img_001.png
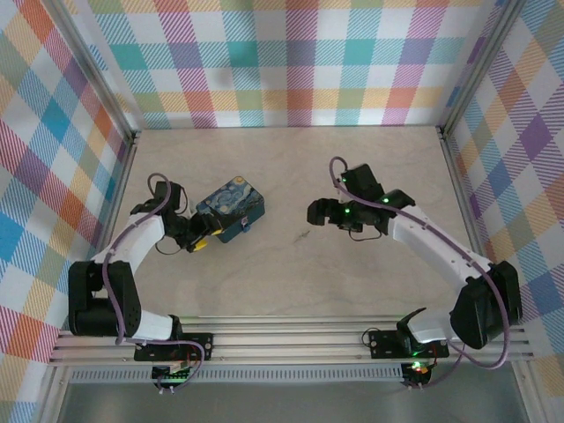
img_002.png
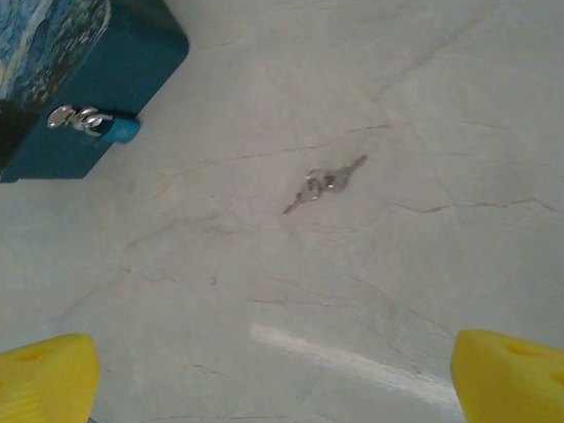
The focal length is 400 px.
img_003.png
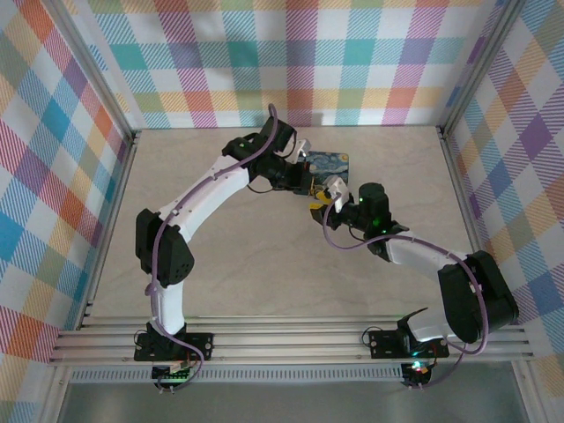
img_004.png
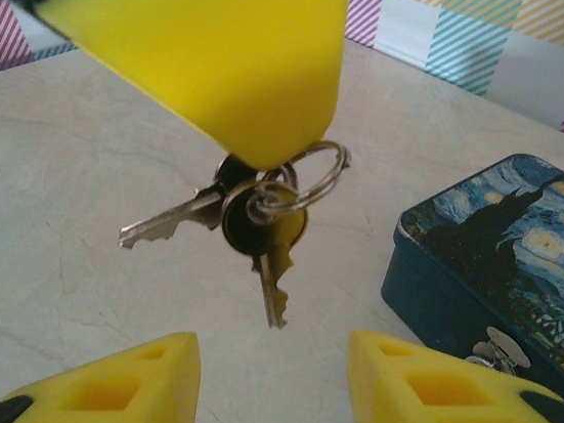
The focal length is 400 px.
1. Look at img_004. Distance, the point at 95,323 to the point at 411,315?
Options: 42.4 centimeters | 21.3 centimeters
21.3 centimeters
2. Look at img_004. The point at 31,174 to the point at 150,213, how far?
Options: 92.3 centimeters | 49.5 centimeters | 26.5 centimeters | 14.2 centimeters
14.2 centimeters
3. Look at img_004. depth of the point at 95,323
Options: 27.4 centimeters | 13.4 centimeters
27.4 centimeters
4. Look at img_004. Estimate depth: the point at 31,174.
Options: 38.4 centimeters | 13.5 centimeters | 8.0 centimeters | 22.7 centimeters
38.4 centimeters
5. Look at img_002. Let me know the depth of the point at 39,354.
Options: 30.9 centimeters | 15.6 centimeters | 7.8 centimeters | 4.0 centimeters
7.8 centimeters
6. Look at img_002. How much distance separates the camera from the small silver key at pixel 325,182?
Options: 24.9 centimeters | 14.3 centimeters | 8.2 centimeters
24.9 centimeters
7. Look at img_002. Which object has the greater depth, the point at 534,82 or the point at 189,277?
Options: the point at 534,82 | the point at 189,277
the point at 189,277
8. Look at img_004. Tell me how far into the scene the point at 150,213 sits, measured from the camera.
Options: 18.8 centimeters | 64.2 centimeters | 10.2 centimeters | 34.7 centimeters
34.7 centimeters
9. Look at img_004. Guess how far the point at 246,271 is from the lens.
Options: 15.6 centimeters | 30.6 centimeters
30.6 centimeters
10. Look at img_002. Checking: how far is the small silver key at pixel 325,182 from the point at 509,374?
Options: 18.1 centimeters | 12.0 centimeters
18.1 centimeters
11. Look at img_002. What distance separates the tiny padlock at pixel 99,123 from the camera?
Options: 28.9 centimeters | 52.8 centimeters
28.9 centimeters
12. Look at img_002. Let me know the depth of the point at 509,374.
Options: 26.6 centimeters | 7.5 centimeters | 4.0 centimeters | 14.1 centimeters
7.5 centimeters
